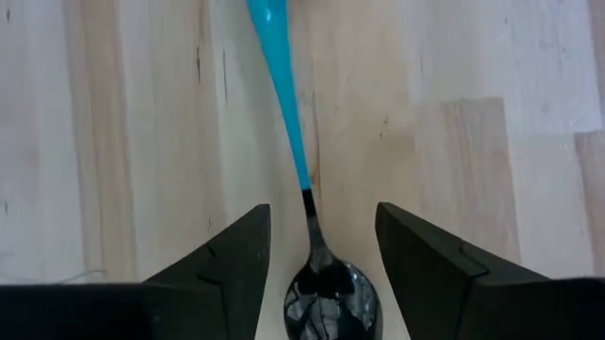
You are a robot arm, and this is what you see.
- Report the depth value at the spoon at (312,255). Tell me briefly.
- Roughly 0.14 metres.
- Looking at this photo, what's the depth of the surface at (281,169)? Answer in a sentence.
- It's roughly 0.15 metres from the lens.
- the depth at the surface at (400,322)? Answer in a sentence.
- That's 0.15 metres.
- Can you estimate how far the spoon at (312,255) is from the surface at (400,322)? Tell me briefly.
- Best guess: 0.05 metres.
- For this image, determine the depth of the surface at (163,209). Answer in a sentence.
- It's about 0.15 metres away.
